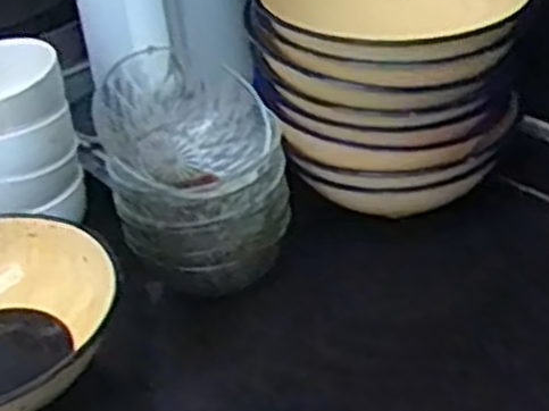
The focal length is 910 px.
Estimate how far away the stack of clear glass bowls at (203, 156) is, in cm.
65.4
